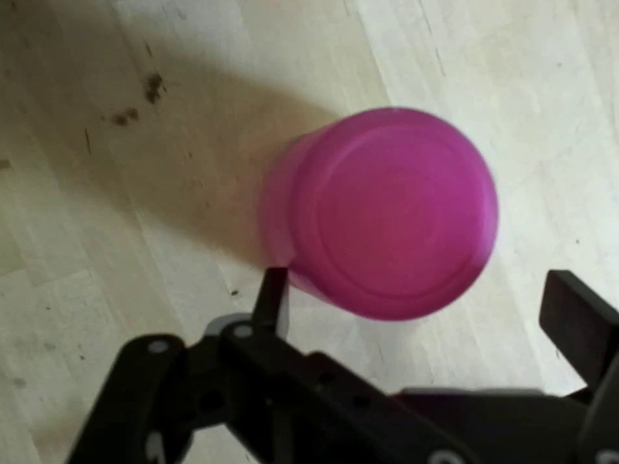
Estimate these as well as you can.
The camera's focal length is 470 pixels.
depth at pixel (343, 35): 0.203 meters
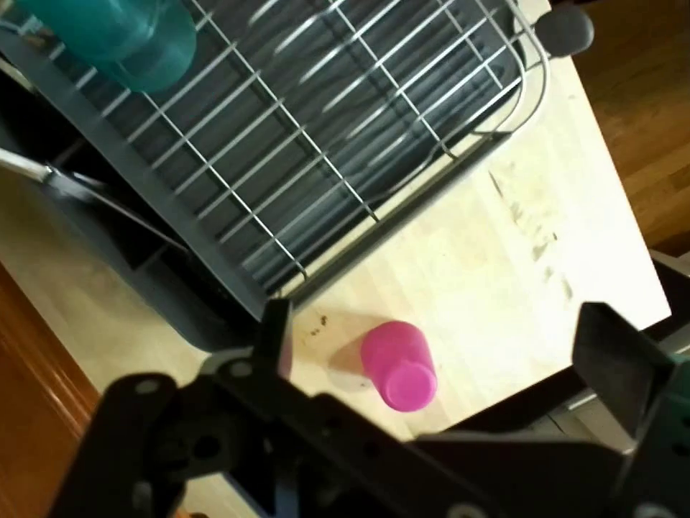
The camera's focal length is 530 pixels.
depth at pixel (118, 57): 0.379 meters
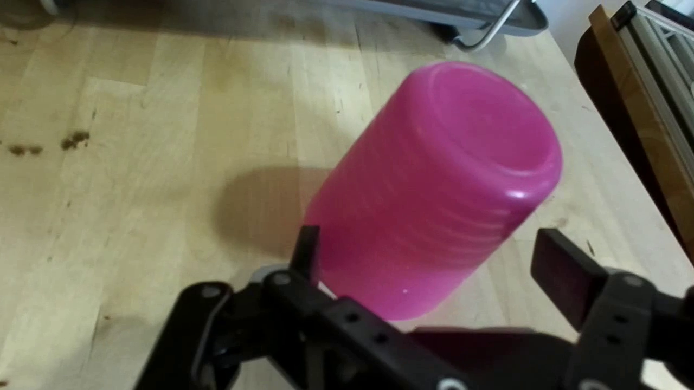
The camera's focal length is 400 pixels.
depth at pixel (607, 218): 0.254 meters
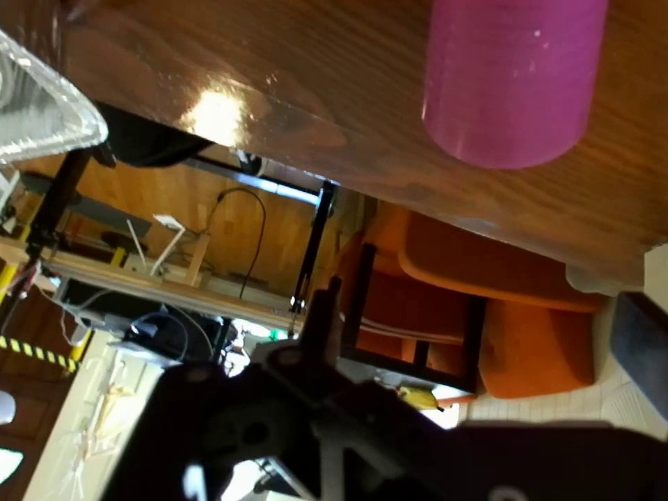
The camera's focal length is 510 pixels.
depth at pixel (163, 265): 3.551 meters
